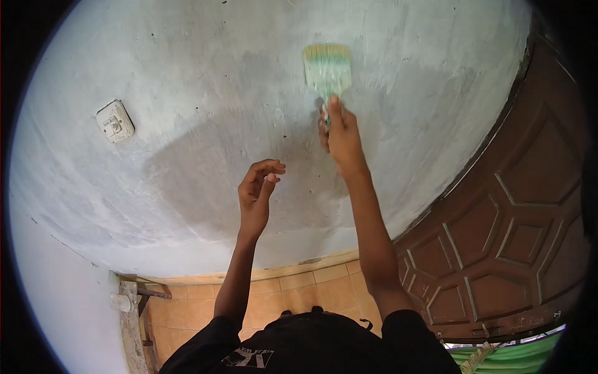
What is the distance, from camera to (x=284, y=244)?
0.901 metres

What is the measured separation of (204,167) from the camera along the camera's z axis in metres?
0.371

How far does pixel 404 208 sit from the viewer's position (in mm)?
830

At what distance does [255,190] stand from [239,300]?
0.262m

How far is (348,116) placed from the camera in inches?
10.97

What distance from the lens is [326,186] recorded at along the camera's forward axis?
53.6cm

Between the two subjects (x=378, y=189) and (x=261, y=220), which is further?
(x=378, y=189)

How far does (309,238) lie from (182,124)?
0.726m

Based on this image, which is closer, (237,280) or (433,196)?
(237,280)

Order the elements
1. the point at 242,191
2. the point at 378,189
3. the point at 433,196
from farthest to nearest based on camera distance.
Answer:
the point at 433,196 > the point at 378,189 > the point at 242,191

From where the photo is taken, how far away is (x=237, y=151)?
363 millimetres

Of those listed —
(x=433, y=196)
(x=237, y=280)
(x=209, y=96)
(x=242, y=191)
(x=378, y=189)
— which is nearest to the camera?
(x=209, y=96)

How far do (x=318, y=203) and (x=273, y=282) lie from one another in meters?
1.155

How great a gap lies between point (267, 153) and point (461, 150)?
66.9cm

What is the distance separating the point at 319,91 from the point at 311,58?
2.13 inches

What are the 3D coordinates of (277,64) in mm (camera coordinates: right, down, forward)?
(-38, -192, 235)

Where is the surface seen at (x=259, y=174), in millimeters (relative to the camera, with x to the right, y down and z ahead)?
(-74, -33, 318)

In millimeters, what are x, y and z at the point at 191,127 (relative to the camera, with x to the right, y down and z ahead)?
(-198, -118, 282)

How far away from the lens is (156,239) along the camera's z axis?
0.586 m

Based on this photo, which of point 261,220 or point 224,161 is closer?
point 261,220

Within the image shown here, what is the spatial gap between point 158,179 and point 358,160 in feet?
1.413

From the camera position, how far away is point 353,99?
31.1cm

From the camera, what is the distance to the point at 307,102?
1.001ft
